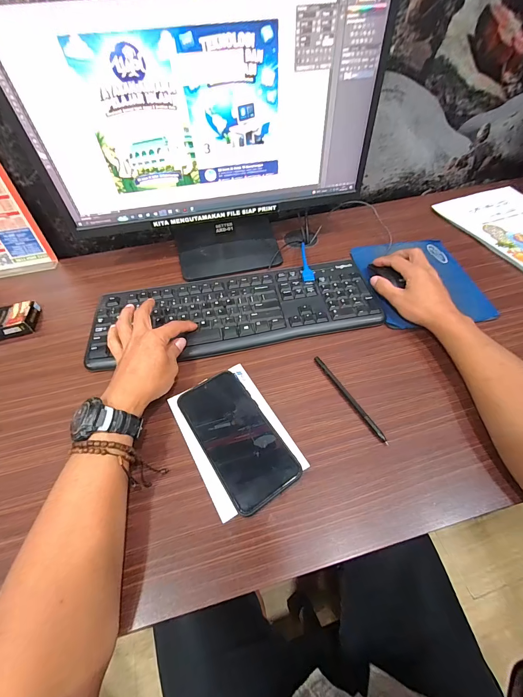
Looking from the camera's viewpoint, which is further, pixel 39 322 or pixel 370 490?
pixel 39 322

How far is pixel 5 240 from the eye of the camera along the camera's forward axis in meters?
0.554

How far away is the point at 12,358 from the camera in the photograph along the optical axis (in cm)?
44.7

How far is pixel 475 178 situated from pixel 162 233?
785 millimetres

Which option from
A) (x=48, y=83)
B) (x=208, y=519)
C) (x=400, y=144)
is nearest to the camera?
(x=208, y=519)

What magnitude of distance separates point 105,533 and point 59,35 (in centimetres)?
52.4

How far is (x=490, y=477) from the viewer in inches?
12.55

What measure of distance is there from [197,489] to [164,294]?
1.002 ft

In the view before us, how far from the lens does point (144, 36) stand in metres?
0.349

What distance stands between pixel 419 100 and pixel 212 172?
17.19 inches

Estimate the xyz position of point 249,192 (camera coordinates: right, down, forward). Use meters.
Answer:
(-0.020, -0.262, 0.502)

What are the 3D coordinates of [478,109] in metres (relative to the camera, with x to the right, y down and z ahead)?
(0.449, -0.495, 0.618)

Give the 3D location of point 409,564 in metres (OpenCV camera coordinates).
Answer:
(0.232, 0.340, 0.468)

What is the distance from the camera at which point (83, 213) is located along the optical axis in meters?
0.474

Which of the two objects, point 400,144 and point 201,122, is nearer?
point 201,122

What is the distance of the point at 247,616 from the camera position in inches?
20.15

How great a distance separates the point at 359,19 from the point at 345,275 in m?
0.317

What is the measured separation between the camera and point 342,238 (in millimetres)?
611

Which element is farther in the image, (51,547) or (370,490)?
(370,490)

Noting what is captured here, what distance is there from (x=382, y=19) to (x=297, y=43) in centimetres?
11.2

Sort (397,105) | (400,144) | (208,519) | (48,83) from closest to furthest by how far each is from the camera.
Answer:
(208,519), (48,83), (397,105), (400,144)

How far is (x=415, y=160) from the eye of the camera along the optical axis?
0.663 meters

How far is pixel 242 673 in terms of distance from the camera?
1.459 feet
